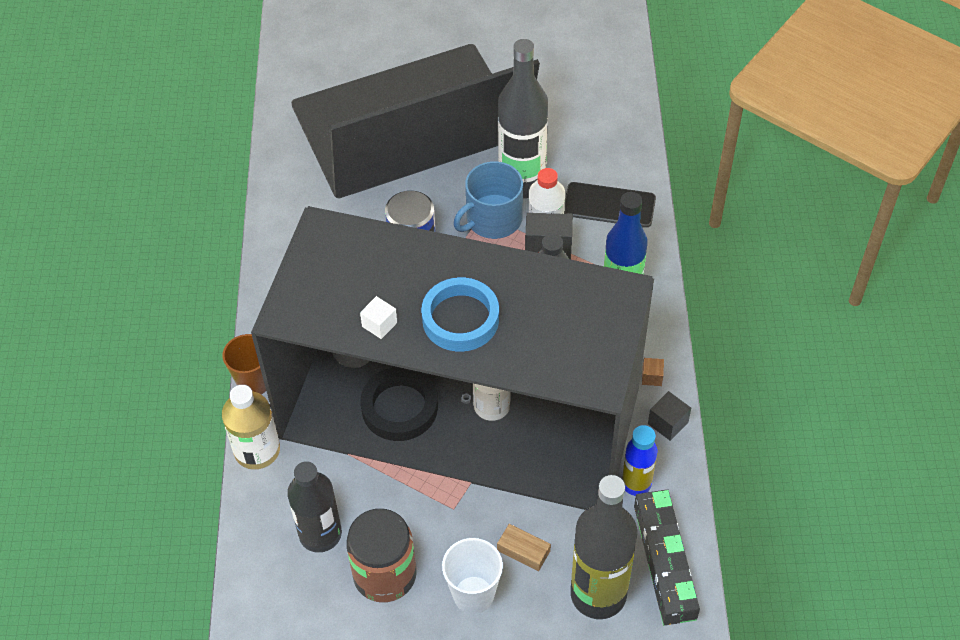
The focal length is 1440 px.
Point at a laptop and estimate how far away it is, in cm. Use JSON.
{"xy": [404, 125], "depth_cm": 219.8}
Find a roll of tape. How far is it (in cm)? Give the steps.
Pixel: (407, 426)
Endpoints: (361, 404), (437, 404)
Size in the image = 437 - 361 = 76 px
Real size: about 10.9 cm
Depth = focal length * real size / size in the image = 1440 * 10.9 / 76 = 206.5 cm
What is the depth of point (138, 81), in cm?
376.1
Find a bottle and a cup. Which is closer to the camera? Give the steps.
Bottle: at (603, 553), depth: about 175.1 cm
Cup: at (472, 574), depth: about 193.6 cm
Comparison: 175.1 < 193.6
Closer to the camera: bottle
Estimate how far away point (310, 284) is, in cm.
188.7
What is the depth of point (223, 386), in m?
3.22
